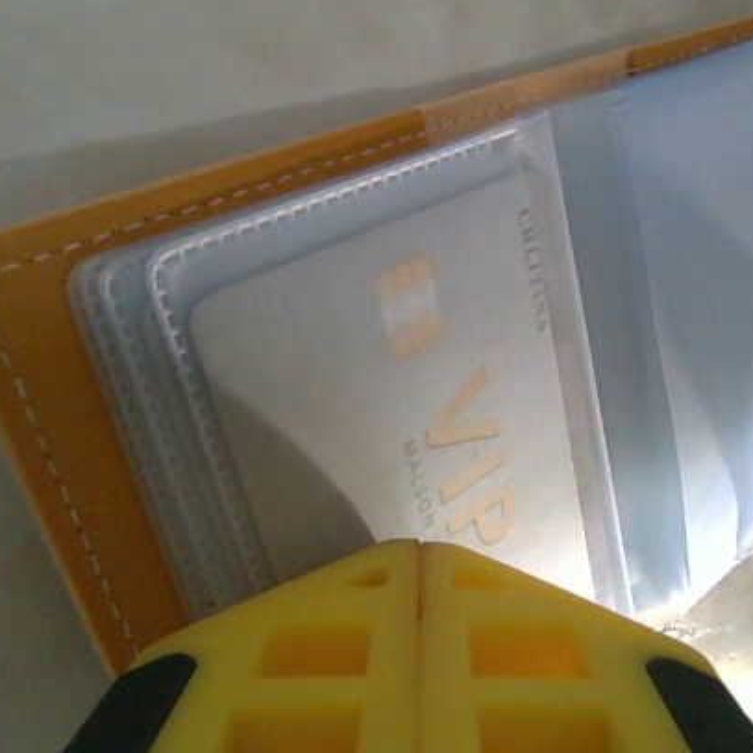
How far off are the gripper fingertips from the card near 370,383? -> 27 mm
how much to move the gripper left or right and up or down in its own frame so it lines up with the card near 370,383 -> 6 mm to the left, 26 mm up
